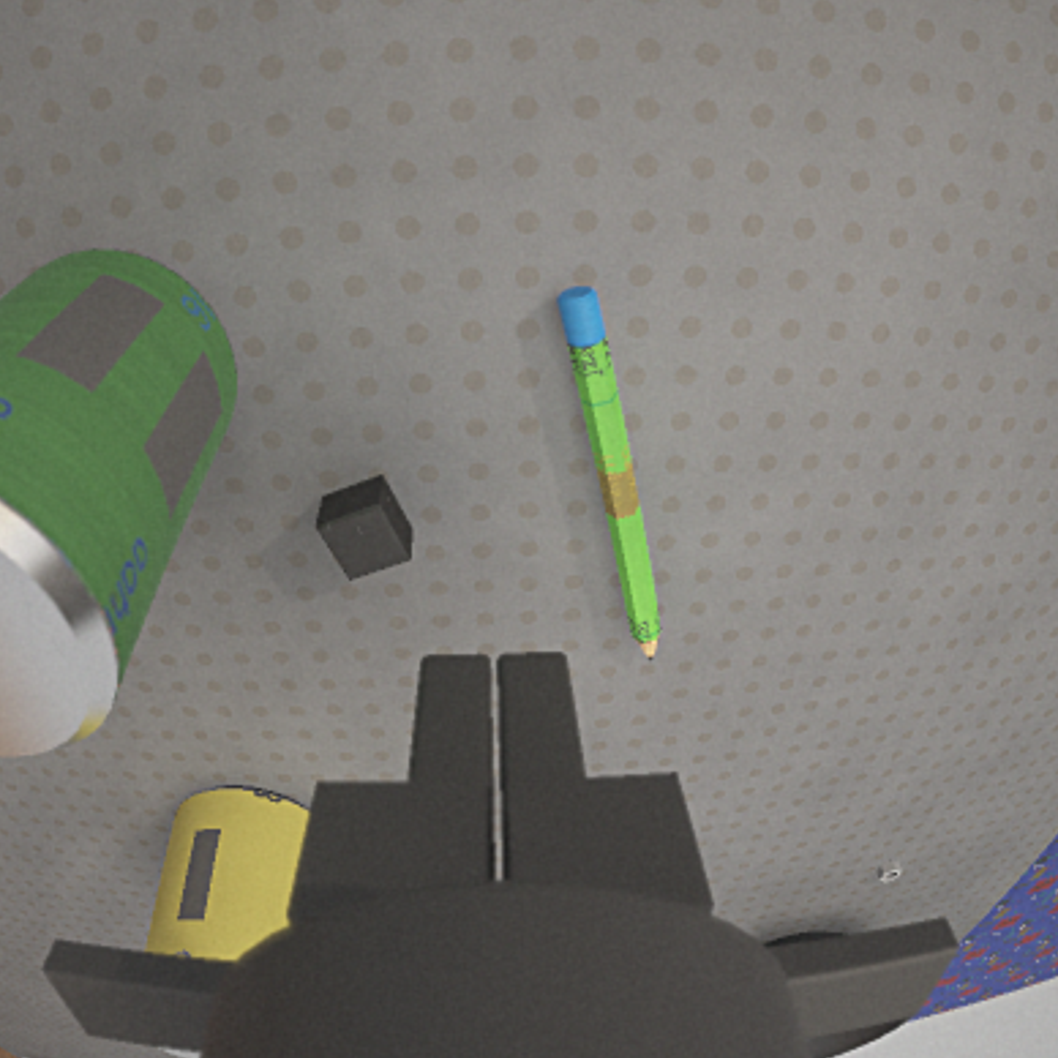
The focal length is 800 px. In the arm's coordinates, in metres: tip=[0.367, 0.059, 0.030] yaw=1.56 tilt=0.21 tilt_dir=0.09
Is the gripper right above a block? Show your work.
Block: at (366, 527)
Where the gripper would land: (479, 428)
Error right in the image ≈ -0.033 m
Error up in the image ≈ -0.020 m
Image right, in the arm's axes = (cos(yaw), sin(yaw)) = (cos(1.56), sin(1.56)) = (0.011, 1.000)
Image up, in the arm's axes = (-sin(yaw), cos(yaw)) = (-1.000, 0.011)
Move = error right · image right + error up · image up = -0.033 · (0.011, 1.000) + (-0.020) · (-1.000, 0.011) = (0.020, -0.033) m
Goal = tip + move = (0.367, 0.059) + (0.020, -0.033) = (0.387, 0.026) m
Distance to move = √(0.020² + (-0.033)²) = 0.039 m
Lined up (within 0.02 m)? 0.039 ≥ 0.02, so no
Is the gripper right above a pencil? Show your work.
Pencil: at (612, 459)
Where the gripper would land: (479, 428)
Error right in the image ≈ 0.036 m
Error up in the image ≈ -0.006 m
Image right, in the arm's axes = (cos(yaw), sin(yaw)) = (cos(1.56), sin(1.56)) = (0.011, 1.000)
Image up, in the arm's axes = (-sin(yaw), cos(yaw)) = (-1.000, 0.011)
Move = error right · image right + error up · image up = 0.036 · (0.011, 1.000) + (-0.006) · (-1.000, 0.011) = (0.006, 0.036) m
Goal = tip + move = (0.367, 0.059) + (0.006, 0.036) = (0.373, 0.095) m
Distance to move = √(0.006² + 0.036²) = 0.036 m
Lined up (within 0.02 m)? 0.036 ≥ 0.02, so no
